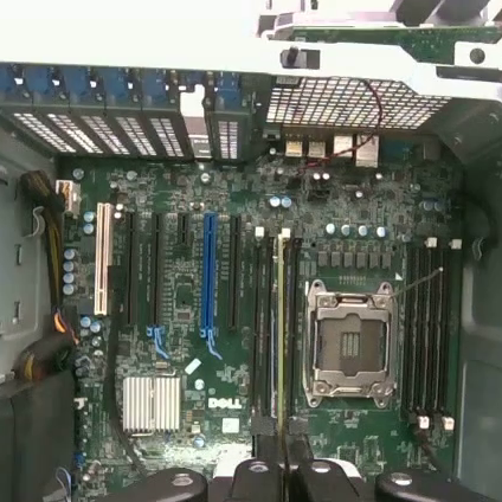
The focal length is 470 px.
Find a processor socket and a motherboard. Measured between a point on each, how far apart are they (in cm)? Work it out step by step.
Processor socket: at (351, 346), depth ≈ 37.7 cm
Motherboard: at (348, 293), depth ≈ 37.6 cm
Difference in the image plane ≈ 4.3 cm
Depth difference = 37.7 - 37.6 = 0.1 cm
Distance = √(difference in the image plane² + depth difference²) = √(4.3² + 0.1²) = 4.3 cm
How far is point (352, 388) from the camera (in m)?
0.377
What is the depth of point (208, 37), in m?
0.221
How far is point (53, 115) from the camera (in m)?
0.274
